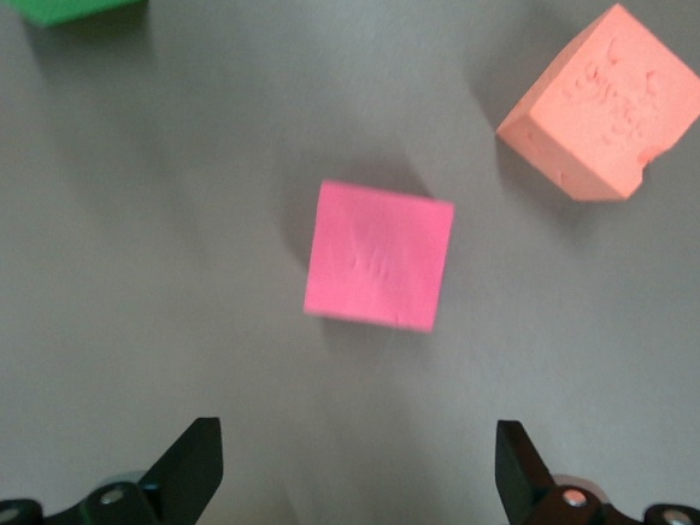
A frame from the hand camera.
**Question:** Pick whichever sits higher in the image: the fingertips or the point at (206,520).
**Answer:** the fingertips

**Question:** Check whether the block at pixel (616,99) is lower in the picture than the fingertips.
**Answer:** no

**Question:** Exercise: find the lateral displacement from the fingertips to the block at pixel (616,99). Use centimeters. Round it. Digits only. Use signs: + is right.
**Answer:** +11

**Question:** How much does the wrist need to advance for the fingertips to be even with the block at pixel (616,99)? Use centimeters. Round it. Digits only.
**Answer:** 5

